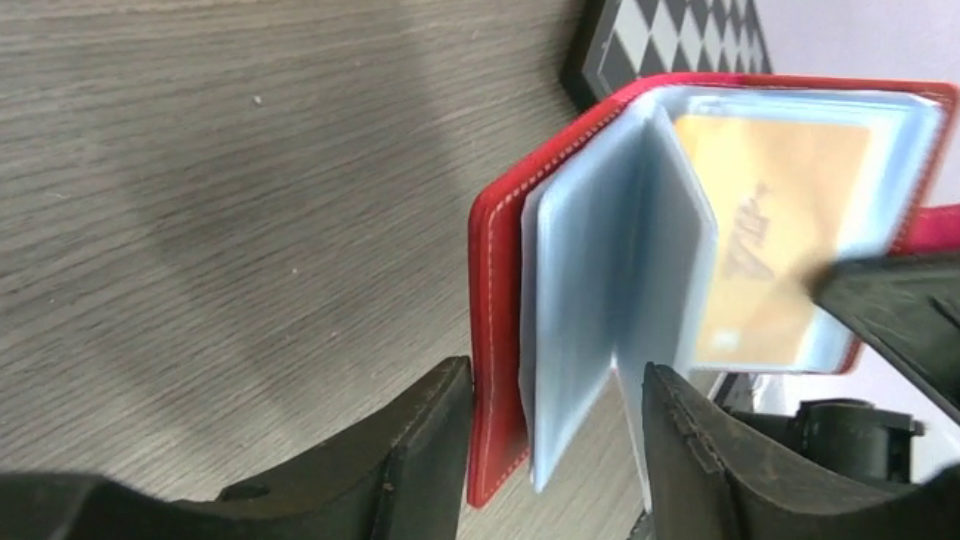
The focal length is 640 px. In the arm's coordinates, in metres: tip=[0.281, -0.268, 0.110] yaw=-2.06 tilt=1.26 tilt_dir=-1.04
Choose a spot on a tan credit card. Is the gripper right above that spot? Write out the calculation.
Tan credit card: at (776, 165)
Going straight down, the gripper lands at: (551, 370)
Error right in the picture ~ 0.045 m
Error up in the picture ~ 0.053 m
Picture right, in the arm's axes = (cos(yaw), sin(yaw)) = (cos(-2.06), sin(-2.06)) = (-0.470, -0.883)
Picture up, in the arm's axes = (-sin(yaw), cos(yaw)) = (0.883, -0.470)
Move = error right * picture right + error up * picture up = 0.045 * (-0.470, -0.883) + 0.053 * (0.883, -0.470) = (0.026, -0.065) m
Target = tip + move = (0.281, -0.268) + (0.026, -0.065) = (0.307, -0.333) m
Length of the move = sqrt(0.026**2 + (-0.065)**2) = 0.070 m
Lined up (within 0.02 m)? 0.070 >= 0.02, so no
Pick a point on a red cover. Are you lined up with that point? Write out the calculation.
Red cover: at (498, 438)
Going straight down, the gripper lands at: (551, 370)
Error right in the picture ~ -0.006 m
Error up in the picture ~ -0.017 m
Picture right, in the arm's axes = (cos(yaw), sin(yaw)) = (cos(-2.06), sin(-2.06)) = (-0.470, -0.883)
Picture up, in the arm's axes = (-sin(yaw), cos(yaw)) = (0.883, -0.470)
Move = error right * picture right + error up * picture up = -0.006 * (-0.470, -0.883) + (-0.017) * (0.883, -0.470) = (-0.012, 0.013) m
Target = tip + move = (0.281, -0.268) + (-0.012, 0.013) = (0.269, -0.255) m
Length of the move = sqrt((-0.012)**2 + 0.013**2) = 0.018 m
Lined up (within 0.02 m)? 0.018 < 0.02, so yes
